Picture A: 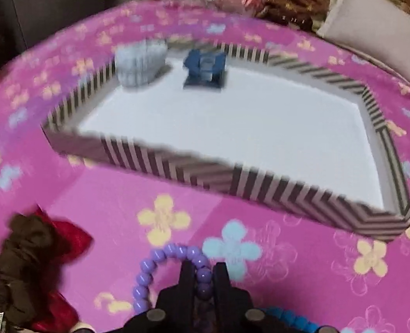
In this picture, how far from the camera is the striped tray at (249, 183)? I'd estimate 158mm.
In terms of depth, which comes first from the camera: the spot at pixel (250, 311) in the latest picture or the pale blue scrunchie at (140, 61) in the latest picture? The spot at pixel (250, 311) in the latest picture.
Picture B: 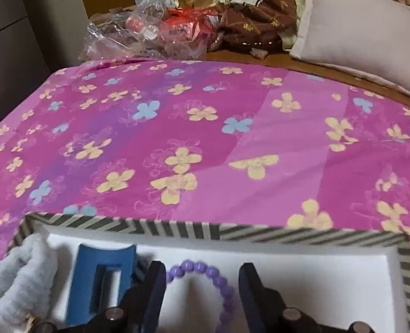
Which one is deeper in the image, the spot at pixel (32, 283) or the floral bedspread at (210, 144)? It would be the floral bedspread at (210, 144).
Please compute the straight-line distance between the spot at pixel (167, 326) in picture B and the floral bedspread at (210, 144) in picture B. I'd say 194mm.
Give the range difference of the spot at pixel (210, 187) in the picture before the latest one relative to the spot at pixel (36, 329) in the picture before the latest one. 84mm.
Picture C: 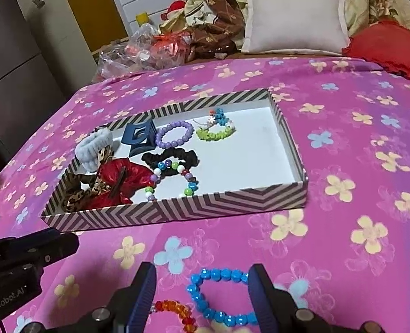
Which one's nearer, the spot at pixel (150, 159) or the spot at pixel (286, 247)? The spot at pixel (286, 247) is nearer the lens.
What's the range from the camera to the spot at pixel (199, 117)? Looks like 411mm.
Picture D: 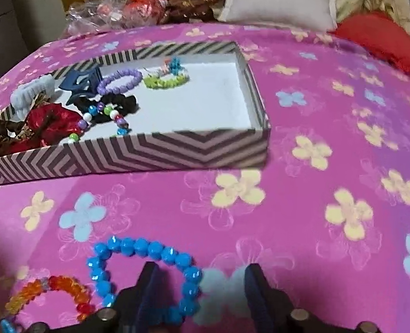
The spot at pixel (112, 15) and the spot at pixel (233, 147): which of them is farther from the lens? I'd go with the spot at pixel (112, 15).
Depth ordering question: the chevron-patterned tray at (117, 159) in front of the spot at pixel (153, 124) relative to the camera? Yep.
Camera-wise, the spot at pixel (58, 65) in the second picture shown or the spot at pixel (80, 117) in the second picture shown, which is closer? The closer one is the spot at pixel (80, 117) in the second picture shown.
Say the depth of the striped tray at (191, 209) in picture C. 231mm, roughly.
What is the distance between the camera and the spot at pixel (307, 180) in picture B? I'd estimate 200mm.
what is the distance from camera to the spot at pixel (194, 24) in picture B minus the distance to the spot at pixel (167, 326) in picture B It's 471mm deeper.
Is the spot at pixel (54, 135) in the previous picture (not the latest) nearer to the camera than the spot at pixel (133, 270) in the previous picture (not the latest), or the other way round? Looks like the spot at pixel (133, 270) in the previous picture (not the latest).
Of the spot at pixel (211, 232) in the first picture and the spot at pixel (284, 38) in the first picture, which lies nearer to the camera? Going with the spot at pixel (211, 232) in the first picture.
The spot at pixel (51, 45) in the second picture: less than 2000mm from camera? Yep.
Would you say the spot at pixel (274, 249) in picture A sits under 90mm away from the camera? Nope.
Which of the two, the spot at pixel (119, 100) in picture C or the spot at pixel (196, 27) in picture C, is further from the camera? I'd go with the spot at pixel (196, 27) in picture C.
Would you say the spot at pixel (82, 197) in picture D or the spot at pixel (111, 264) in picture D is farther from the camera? The more distant is the spot at pixel (82, 197) in picture D.
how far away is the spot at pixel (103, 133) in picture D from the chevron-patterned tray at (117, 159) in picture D Approximately 72mm.
